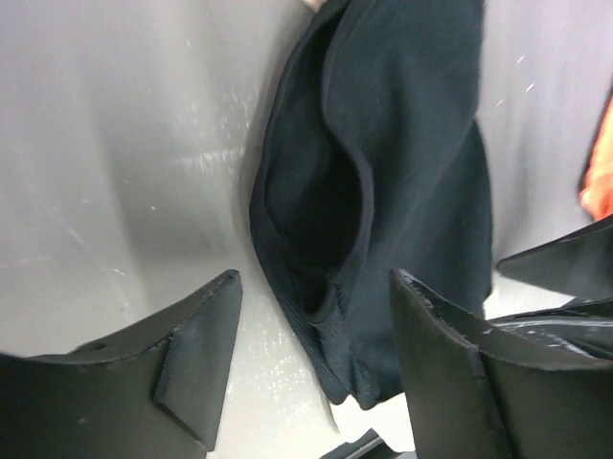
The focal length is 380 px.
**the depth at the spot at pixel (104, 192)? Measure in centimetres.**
Approximately 12.9 cm.

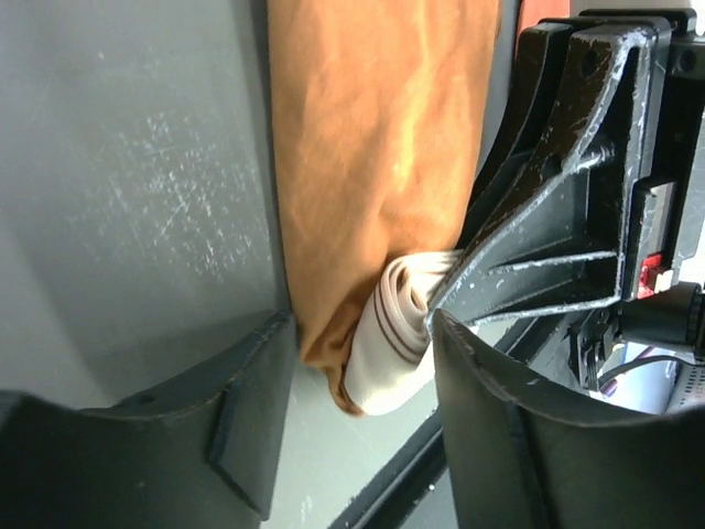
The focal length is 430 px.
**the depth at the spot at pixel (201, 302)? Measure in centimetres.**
Approximately 13.0 cm.

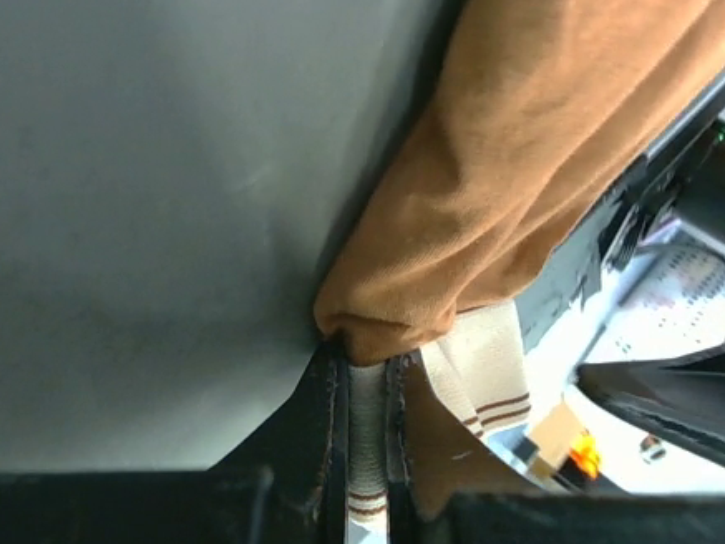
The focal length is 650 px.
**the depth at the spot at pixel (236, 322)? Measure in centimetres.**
Approximately 11.5 cm.

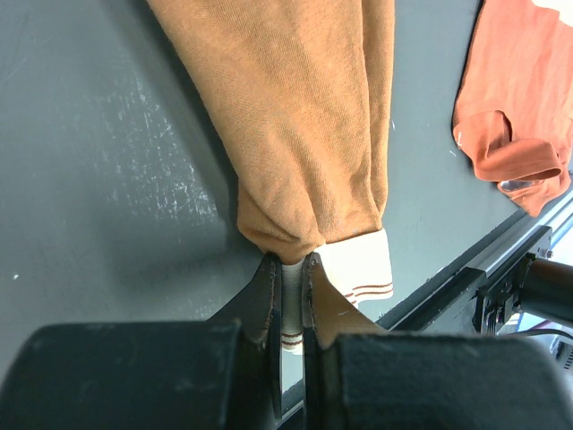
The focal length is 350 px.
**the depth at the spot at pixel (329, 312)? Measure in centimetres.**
Approximately 8.4 cm.

